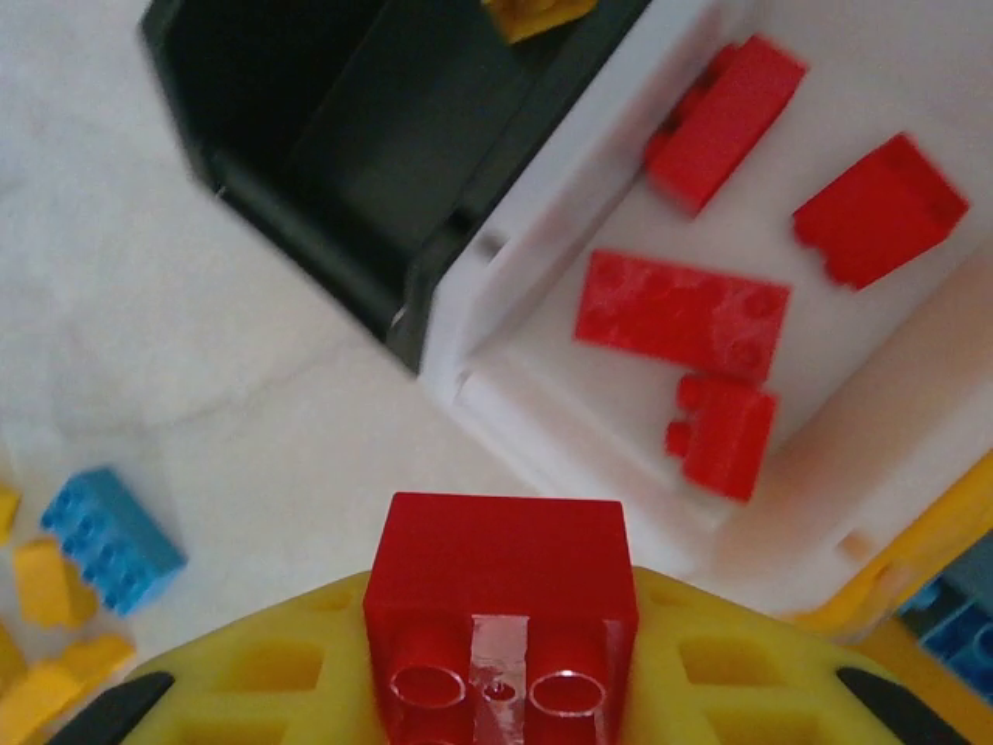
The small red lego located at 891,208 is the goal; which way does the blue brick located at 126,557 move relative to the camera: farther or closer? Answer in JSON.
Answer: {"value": "closer"}
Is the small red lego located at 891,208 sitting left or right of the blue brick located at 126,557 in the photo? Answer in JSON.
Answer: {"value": "right"}
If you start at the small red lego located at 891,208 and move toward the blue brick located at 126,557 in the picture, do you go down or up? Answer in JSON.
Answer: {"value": "down"}
